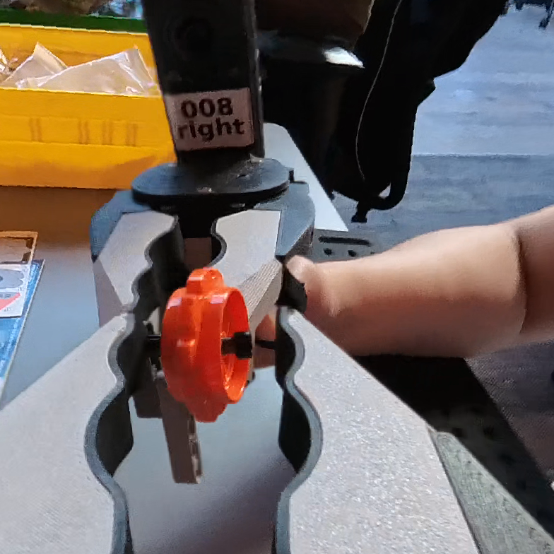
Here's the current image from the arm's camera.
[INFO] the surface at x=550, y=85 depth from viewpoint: 3779 mm.
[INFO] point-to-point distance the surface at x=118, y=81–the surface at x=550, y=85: 3675 mm.
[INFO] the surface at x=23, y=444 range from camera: 84 mm.
